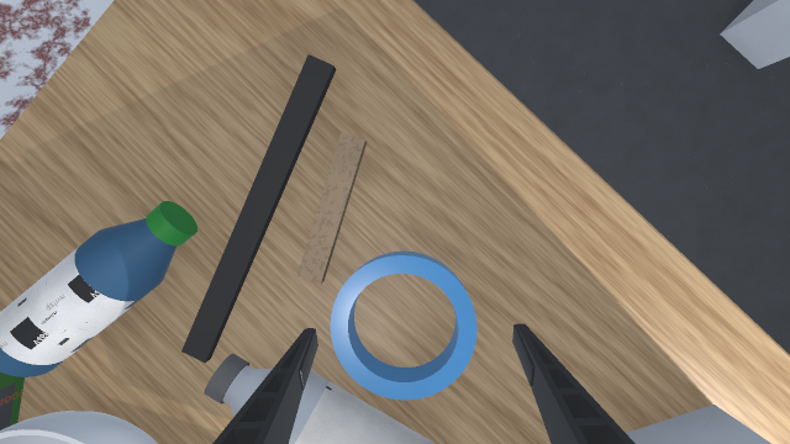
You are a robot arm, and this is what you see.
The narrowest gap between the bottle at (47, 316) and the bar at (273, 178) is 0.022 metres.
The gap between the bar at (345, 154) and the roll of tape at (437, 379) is 0.016 metres.
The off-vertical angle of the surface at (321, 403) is 27°.
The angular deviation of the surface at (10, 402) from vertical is 0°.
